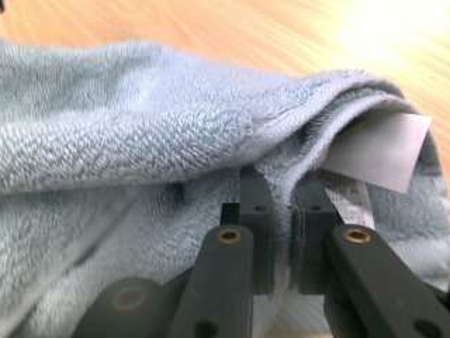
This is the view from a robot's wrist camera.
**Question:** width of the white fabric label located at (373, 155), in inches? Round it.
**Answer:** 1 in

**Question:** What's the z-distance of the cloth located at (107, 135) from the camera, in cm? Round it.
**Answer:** 9 cm

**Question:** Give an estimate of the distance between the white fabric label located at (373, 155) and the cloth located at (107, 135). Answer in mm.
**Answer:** 96 mm

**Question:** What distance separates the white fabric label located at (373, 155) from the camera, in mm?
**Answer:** 121 mm

